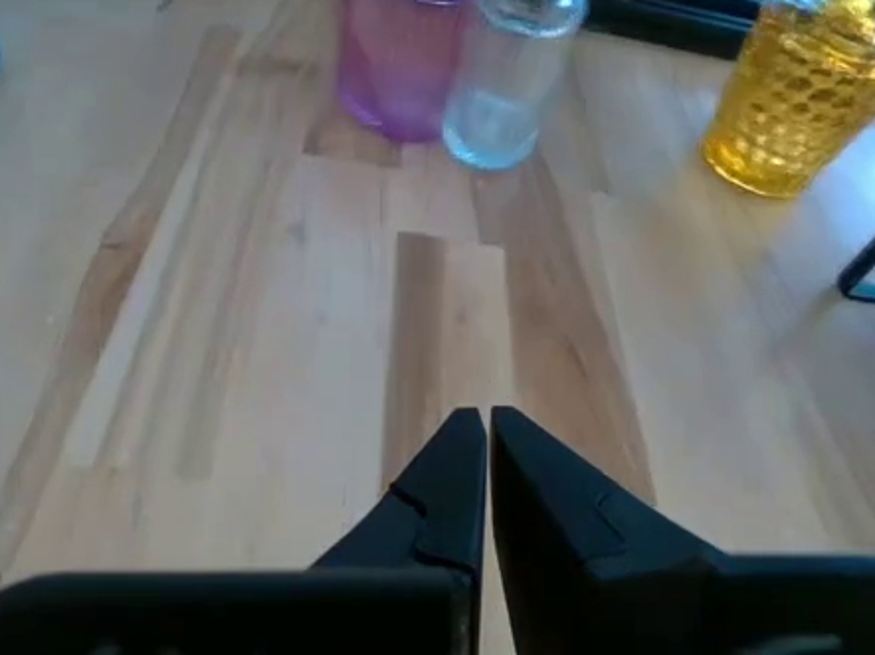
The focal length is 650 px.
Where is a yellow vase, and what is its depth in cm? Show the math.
Location: (824, 68)
Opposite edges: (760, 15), (868, 121)
Apparent size = sqrt((868 - 760)**2 + (121 - 15)**2) = 151 px
Real size ~ 7.0 cm
Depth = focal length * real size / apparent size = 650 * 7.0 / 151 = 30.1 cm
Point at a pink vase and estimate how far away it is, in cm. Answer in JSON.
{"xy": [402, 0], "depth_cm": 25.9}
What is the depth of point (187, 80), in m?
0.296
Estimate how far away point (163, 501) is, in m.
0.172
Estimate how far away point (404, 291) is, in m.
0.238
